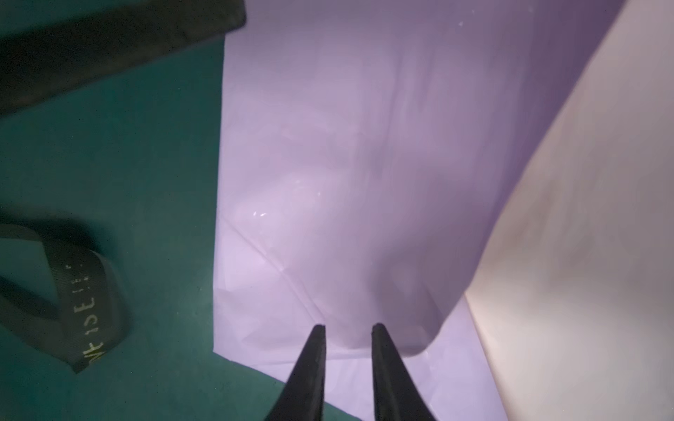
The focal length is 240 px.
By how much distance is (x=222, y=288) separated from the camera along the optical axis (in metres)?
0.174

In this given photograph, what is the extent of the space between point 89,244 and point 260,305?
14.6 centimetres

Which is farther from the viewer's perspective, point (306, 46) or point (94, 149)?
point (94, 149)

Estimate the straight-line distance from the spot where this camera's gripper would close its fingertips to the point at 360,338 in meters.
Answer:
0.082

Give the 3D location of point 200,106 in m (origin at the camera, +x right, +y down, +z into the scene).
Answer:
(-0.104, -0.067, 0.173)

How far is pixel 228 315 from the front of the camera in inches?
6.86

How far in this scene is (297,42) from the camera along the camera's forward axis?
0.162 m

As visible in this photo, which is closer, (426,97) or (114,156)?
(426,97)

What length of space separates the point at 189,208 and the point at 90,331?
0.359ft

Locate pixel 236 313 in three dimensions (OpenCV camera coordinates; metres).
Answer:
(-0.079, 0.076, 0.173)

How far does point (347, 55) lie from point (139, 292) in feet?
0.739

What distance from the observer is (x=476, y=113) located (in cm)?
15.3

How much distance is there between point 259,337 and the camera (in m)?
0.173

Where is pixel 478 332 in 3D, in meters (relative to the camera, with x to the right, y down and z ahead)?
(0.091, 0.081, 0.159)

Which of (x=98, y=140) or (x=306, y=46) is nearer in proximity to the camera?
(x=306, y=46)

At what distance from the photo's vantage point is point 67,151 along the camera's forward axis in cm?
18.6

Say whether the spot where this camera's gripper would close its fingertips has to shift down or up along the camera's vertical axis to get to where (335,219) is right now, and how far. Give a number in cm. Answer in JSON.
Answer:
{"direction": "up", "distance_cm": 4.0}

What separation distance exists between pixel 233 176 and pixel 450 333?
182 millimetres

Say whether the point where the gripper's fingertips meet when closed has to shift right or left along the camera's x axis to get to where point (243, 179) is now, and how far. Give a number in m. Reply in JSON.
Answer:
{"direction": "left", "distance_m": 0.070}

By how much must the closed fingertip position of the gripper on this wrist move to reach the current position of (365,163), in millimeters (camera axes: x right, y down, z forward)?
(16, -75, 62)

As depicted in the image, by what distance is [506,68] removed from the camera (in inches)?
5.95

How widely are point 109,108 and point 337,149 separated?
18.2cm

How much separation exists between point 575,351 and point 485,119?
15.2 cm

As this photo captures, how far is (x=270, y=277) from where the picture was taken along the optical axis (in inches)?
6.59

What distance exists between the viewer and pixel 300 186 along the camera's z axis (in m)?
0.160
